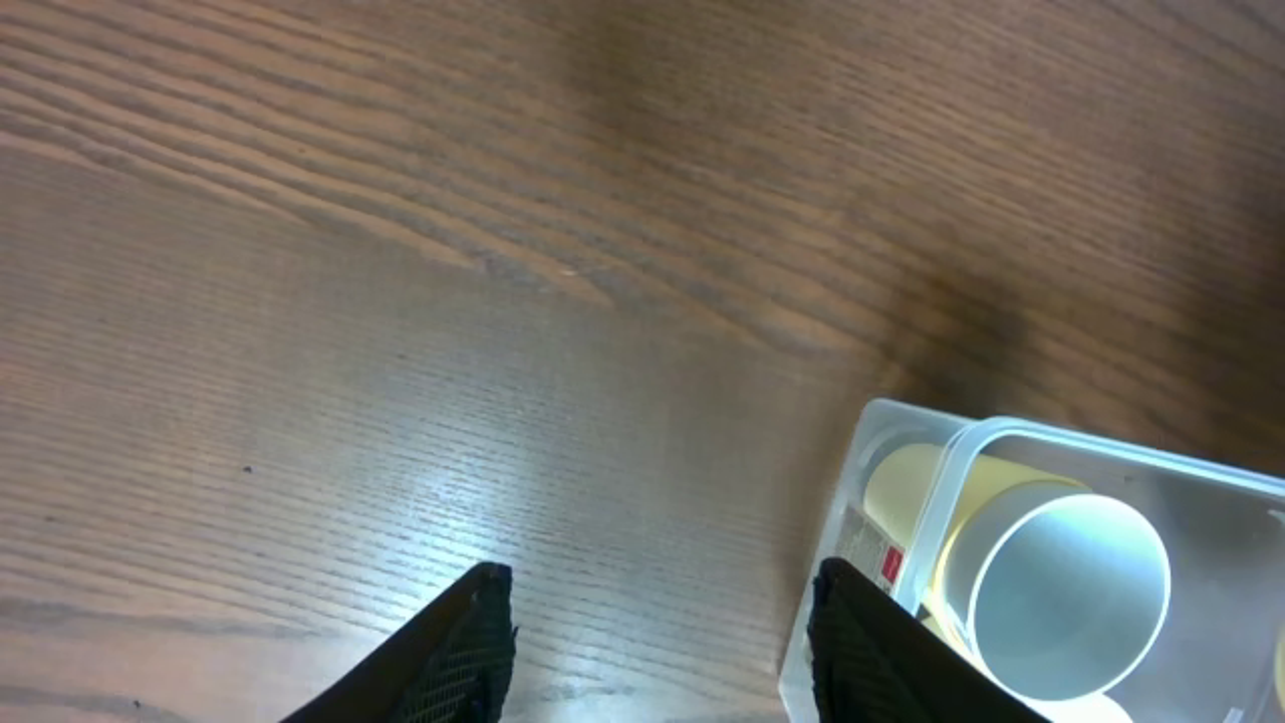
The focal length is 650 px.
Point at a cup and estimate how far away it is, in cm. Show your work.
Location: (1055, 569)
Edge pixels: (951, 545), (1154, 637)
Apparent size = sqrt((1154 - 951)**2 + (637 - 545)**2) = 223 px
True size ~ 8.4 cm
Distance from the camera = focal length * true size / apparent size = 650 * 8.4 / 223 = 24.5 cm
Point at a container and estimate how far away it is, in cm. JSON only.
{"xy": [1211, 505], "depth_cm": 35.4}
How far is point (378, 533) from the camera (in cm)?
29.8
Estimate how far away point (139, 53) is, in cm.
25.9
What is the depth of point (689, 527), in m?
0.317
